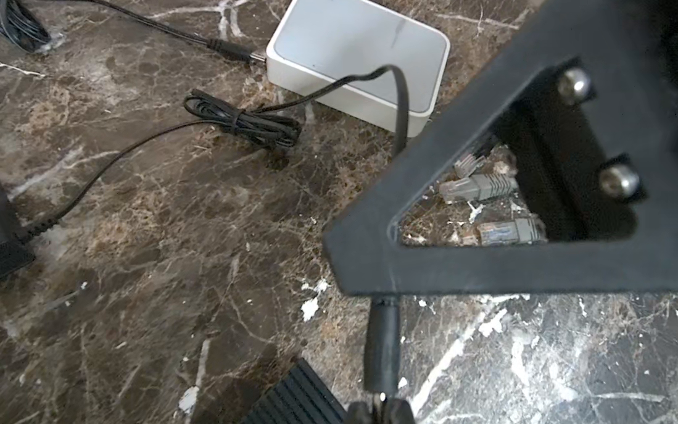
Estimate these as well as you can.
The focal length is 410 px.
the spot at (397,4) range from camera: 29.7 centimetres
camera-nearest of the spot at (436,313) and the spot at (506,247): the spot at (506,247)
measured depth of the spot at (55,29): 25.2 centimetres
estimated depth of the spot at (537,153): 10.2 centimetres
